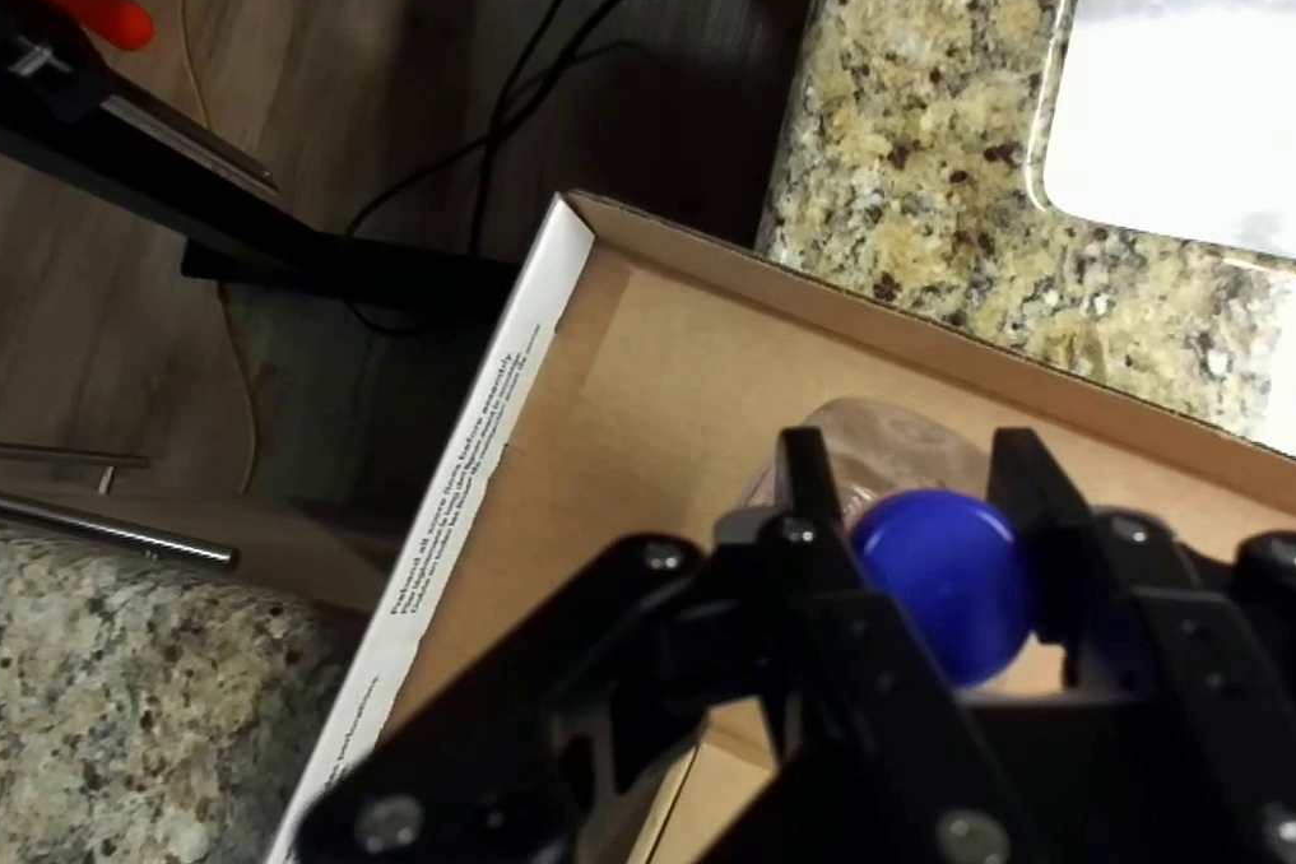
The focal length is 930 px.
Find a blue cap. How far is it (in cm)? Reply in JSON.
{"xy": [930, 537], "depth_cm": 14.0}
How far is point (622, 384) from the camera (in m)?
0.330
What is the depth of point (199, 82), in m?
1.269
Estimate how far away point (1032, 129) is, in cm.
33.6
